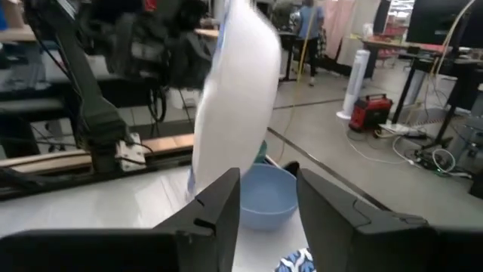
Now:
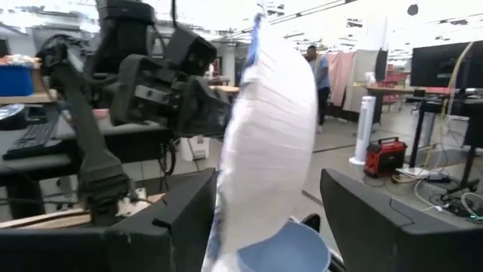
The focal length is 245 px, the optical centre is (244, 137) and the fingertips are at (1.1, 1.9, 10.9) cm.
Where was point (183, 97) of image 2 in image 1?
[174, 54]
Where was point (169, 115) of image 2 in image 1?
[162, 70]
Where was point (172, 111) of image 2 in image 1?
[165, 67]
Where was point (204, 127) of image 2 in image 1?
[194, 83]
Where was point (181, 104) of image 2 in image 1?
[173, 61]
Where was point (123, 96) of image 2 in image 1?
[121, 54]
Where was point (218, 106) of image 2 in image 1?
[207, 64]
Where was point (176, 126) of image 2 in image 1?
[169, 81]
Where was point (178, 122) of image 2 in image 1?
[170, 77]
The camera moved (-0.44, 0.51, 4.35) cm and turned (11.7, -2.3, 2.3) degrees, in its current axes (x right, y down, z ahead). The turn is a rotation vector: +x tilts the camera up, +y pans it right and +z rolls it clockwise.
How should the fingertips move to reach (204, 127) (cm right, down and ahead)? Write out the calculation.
Same point in image 1: (194, 83)
Lens distortion: small
Corrected for the turn = (194, 83) rotated by (-11.7, 2.3, -2.3) degrees = (204, 136)
Parallax in y = 136 - 127 = 9 px, too small to triangulate
Depth ~ 26.2 cm
Right of the camera = (x - centre x) * depth / focal length = (204 - 244) * 26.2 / 245 = -4.3 cm
Down from the camera = (y - centre y) * depth / focal length = (127 - 137) * 26.2 / 245 = -1.1 cm
Offset = (right, down, depth) - fingertips = (-4.3, -1.1, 26.2) - (1.1, 1.9, 10.9) = (-5.4, -3.0, 15.3) cm
If I closed now, would that point be between the fingertips? no
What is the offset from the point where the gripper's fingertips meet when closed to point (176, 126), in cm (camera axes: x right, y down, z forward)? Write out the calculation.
Same point in image 1: (169, 81)
Lens distortion: small
Corrected for the turn = (169, 81) rotated by (-11.7, 2.3, -2.3) degrees = (180, 135)
Parallax in y = 135 - 126 = 9 px, too small to triangulate
Depth ~ 25.4 cm
Right of the camera = (x - centre x) * depth / focal length = (176 - 244) * 25.4 / 245 = -7.0 cm
Down from the camera = (y - centre y) * depth / focal length = (126 - 137) * 25.4 / 245 = -1.1 cm
Offset = (right, down, depth) - fingertips = (-7.0, -1.1, 25.4) - (1.1, 1.9, 10.9) = (-8.1, -3.0, 14.5) cm
If I closed now, would that point be between the fingertips? no
